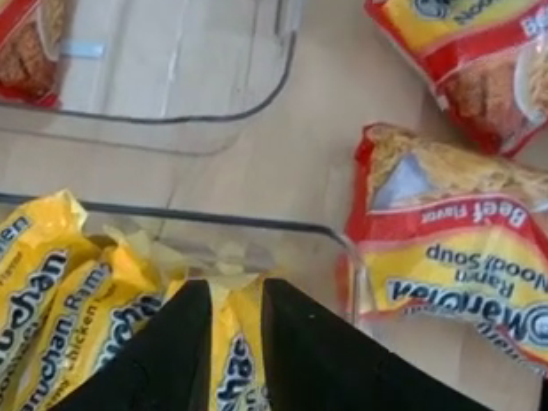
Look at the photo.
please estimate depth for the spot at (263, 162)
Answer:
13.8 inches.
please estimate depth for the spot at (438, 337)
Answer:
13.9 inches.
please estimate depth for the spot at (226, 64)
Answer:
14.0 inches.
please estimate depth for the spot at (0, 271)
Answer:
8.7 inches.
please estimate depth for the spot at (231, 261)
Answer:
13.2 inches.
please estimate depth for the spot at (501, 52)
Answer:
13.5 inches.
